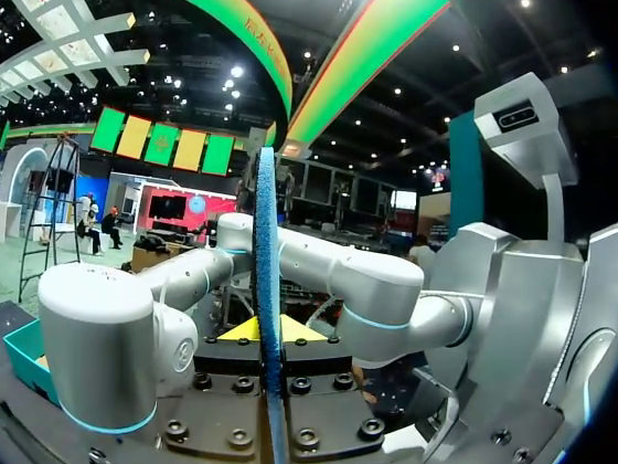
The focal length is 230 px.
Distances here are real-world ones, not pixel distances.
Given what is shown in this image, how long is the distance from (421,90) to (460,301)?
6115mm

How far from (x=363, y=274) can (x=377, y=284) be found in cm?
2.7

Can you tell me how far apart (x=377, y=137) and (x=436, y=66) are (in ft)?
10.819

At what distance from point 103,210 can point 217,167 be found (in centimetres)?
398.6

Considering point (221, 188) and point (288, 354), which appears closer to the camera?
point (288, 354)

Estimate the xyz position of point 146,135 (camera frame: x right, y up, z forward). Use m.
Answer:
(-5.072, 3.113, 5.629)

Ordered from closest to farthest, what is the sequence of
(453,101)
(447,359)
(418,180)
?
1. (447,359)
2. (453,101)
3. (418,180)

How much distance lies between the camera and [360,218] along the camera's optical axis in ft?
8.952

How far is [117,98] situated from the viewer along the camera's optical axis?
15.527 ft

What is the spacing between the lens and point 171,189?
5.990m

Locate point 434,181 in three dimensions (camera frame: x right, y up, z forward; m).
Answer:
(4.207, 1.637, 6.871)

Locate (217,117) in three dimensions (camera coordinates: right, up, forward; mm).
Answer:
(-2820, 3671, 6416)

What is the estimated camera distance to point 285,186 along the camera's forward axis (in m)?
2.321

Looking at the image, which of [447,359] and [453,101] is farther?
[453,101]

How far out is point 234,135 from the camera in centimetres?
666.1

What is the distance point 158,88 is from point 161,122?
48.54 inches

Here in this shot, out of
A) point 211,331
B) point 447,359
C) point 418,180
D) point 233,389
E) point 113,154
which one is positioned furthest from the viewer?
point 418,180

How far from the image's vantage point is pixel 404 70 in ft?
13.530

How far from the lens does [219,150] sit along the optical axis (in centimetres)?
642.9

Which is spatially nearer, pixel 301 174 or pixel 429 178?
pixel 301 174

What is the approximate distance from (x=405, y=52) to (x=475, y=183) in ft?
12.776

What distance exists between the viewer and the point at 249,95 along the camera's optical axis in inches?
213.67

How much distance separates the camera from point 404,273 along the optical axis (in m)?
0.324
